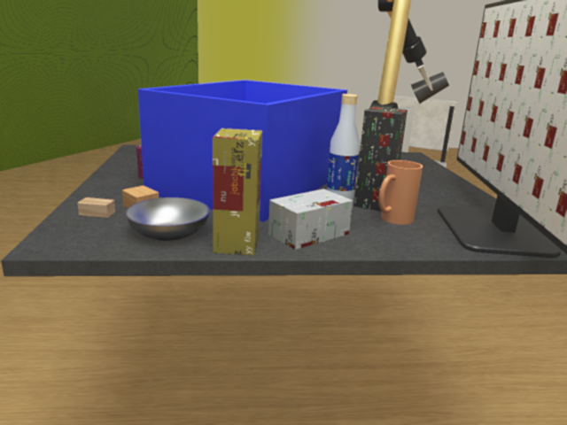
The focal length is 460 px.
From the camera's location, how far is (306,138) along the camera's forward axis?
97.4 cm

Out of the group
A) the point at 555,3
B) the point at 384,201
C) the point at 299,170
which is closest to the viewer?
the point at 555,3

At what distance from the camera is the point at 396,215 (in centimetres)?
89.7

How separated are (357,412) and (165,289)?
1108 mm

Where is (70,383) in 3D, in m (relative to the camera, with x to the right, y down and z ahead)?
(-0.740, 0.595, 1.599)

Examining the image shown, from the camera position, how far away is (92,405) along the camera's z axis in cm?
151.3

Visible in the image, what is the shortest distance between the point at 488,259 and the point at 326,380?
1.069 m

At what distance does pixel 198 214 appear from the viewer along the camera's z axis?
0.837 metres

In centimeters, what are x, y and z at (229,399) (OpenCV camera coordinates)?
(-18.5, 63.7, 156.5)

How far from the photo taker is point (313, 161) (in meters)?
1.034

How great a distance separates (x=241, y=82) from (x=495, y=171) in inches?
26.76

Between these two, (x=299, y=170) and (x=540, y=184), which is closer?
(x=540, y=184)

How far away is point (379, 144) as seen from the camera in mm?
925

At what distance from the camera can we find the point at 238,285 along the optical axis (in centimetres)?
229.2

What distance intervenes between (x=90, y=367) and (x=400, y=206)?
135.0 cm

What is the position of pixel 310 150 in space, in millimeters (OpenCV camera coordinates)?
(59, -137, 1007)

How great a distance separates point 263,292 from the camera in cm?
224.0

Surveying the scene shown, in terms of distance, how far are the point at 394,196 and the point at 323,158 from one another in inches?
9.92

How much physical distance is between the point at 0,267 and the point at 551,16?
2.537 m

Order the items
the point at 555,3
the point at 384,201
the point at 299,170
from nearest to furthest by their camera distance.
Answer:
the point at 555,3 → the point at 384,201 → the point at 299,170

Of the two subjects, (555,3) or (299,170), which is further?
(299,170)

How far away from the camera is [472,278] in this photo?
248.6 cm

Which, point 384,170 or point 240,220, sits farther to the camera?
point 384,170
